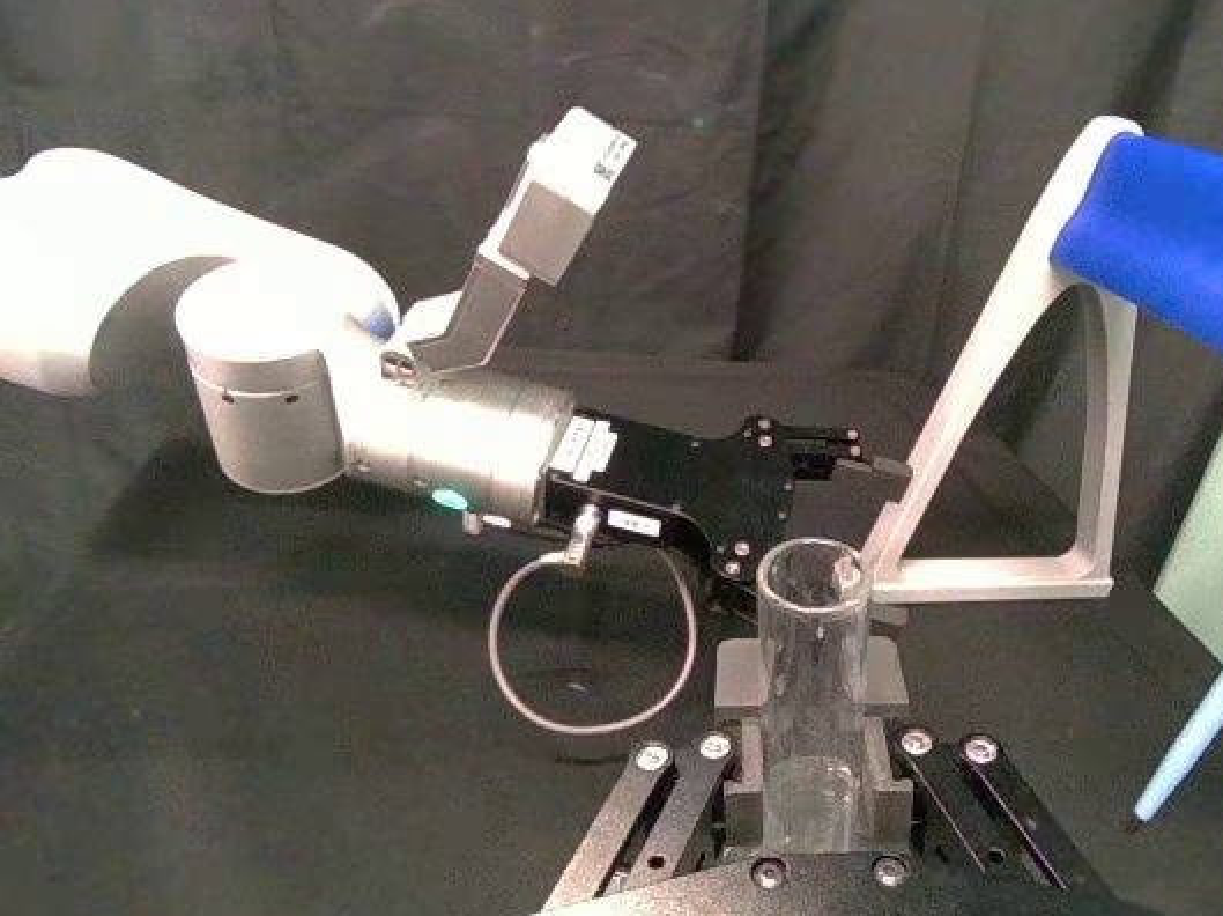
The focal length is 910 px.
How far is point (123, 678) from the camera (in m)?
0.390
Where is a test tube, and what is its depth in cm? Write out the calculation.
Position in the image: (810, 577)
Edge pixels: (766, 695), (863, 695)
Span in pixels = 863 - 766 = 97 px
Physical span ≈ 1.5 cm
Depth = focal length × physical span / span in pixels = 910 × 1.5 / 97 = 14.1 cm
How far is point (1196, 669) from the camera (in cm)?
51.8
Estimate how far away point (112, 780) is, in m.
0.344
